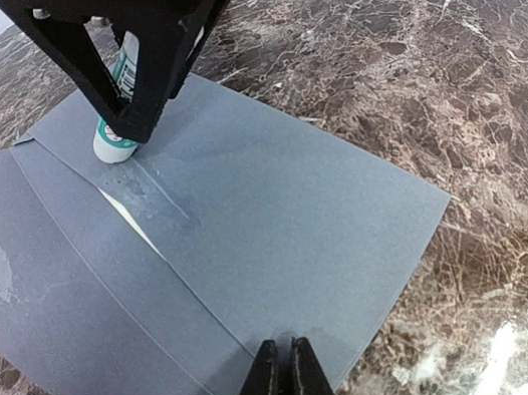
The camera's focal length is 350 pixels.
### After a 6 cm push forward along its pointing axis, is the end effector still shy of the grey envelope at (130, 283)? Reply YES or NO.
NO.

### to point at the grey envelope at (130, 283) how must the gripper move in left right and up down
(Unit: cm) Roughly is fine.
left by 6 / up by 0

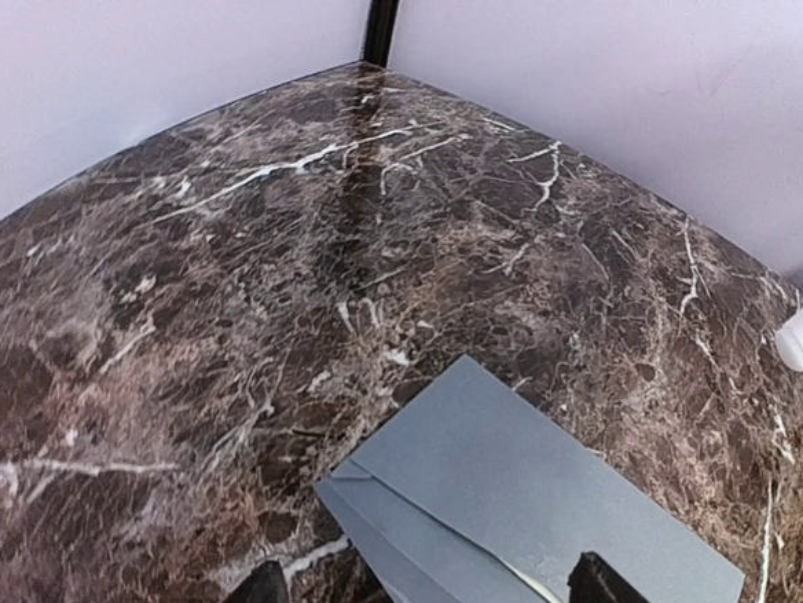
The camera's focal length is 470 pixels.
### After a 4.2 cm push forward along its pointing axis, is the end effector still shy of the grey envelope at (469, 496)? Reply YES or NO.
YES.

